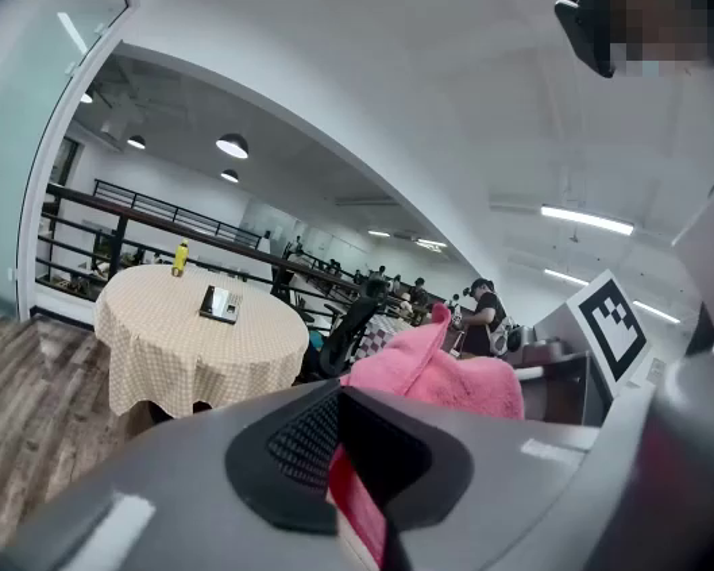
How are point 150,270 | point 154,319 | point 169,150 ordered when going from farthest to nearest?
point 169,150 → point 150,270 → point 154,319

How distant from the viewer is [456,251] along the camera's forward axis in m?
3.916

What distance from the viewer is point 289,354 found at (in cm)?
82.5

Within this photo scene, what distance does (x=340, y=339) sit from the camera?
1575 mm

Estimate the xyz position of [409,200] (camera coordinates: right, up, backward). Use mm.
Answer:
(724, 1150, -2619)

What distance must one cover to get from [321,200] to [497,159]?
6.574 metres

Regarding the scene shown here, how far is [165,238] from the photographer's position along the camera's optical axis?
5.006m

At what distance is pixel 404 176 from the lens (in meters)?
2.483

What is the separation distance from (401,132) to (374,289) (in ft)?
7.323

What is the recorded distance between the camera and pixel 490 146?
2659 millimetres

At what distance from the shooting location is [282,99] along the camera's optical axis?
1359 mm

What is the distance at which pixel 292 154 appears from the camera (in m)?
5.314

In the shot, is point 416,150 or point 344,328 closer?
point 344,328

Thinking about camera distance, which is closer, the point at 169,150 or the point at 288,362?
the point at 288,362

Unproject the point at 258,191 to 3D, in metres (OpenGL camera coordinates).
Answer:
(-3.490, 3.419, -6.401)

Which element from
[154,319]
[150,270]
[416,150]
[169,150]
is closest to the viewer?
[154,319]

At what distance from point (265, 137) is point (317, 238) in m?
4.310

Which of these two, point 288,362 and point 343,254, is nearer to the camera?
point 288,362

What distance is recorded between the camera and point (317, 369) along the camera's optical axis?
149.6cm

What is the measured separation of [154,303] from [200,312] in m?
0.221

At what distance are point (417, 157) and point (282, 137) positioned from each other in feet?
13.011

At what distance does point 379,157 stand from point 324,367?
7.626 ft

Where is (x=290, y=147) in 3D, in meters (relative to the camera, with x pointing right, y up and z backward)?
(-1.824, 3.948, -4.947)
